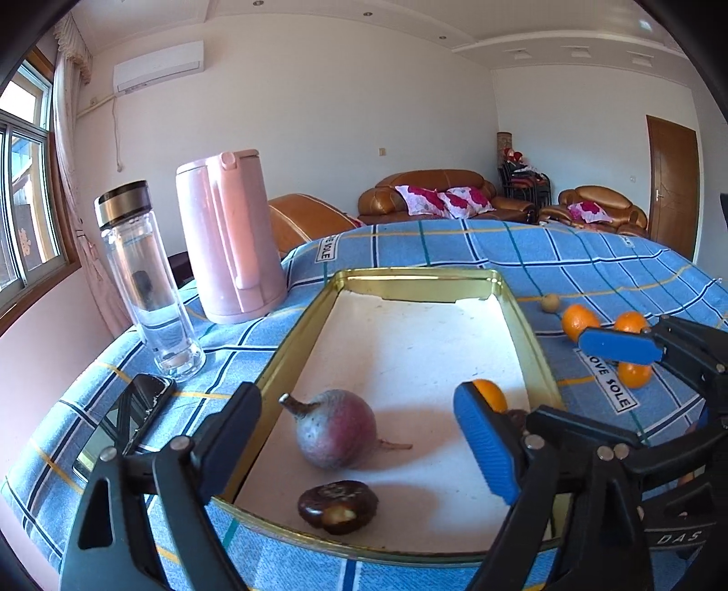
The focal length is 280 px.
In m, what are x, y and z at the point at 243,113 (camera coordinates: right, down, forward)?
(-0.958, -1.681, 1.791)

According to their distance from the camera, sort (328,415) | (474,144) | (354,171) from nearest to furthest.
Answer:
(328,415) < (354,171) < (474,144)

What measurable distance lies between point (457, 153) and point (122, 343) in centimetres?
395.6

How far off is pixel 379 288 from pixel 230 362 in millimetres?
195

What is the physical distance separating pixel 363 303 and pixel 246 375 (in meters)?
0.159

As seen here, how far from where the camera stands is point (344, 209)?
2656 mm

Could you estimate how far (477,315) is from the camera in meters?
0.294

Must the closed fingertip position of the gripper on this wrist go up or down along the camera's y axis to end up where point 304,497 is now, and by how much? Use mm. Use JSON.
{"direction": "down", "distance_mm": 55}

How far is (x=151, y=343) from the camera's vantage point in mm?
238

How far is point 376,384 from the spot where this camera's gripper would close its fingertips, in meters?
0.099

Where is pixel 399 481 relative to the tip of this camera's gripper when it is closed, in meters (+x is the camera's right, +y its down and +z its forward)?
(0.027, 0.069, 0.014)

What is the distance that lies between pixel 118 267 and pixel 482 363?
14.06 inches

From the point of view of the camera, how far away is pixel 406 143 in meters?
2.719

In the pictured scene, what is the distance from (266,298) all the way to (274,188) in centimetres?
222.2

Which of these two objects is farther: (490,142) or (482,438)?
(490,142)

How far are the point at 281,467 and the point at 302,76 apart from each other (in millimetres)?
2896

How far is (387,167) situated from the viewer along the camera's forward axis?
2718 mm

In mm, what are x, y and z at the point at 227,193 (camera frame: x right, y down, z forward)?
(-132, -120, 245)

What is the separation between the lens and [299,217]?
4.129 ft

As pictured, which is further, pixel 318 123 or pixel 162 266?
pixel 318 123

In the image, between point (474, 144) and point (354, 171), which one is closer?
point (354, 171)

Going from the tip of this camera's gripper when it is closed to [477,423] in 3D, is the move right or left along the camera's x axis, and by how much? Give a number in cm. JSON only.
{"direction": "right", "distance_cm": 4.2}

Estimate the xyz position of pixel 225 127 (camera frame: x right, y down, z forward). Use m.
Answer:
(-1.089, -1.540, 1.767)

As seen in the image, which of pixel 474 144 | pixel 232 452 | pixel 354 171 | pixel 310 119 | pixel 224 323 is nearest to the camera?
pixel 232 452

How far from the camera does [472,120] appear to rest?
10.087ft

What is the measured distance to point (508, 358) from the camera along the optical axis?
22.6cm

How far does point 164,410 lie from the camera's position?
8.58 inches
